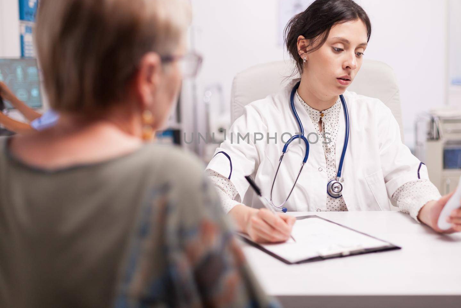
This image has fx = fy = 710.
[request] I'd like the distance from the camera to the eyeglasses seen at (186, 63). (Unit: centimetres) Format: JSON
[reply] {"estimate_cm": 94.6}
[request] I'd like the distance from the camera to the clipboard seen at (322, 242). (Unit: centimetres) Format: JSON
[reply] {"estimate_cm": 127.6}
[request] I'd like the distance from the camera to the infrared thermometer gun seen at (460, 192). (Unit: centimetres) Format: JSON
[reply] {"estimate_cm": 130.0}
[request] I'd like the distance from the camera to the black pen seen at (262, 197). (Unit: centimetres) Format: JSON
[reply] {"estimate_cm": 135.6}
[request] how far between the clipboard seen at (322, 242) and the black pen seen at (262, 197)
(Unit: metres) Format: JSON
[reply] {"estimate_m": 0.153}
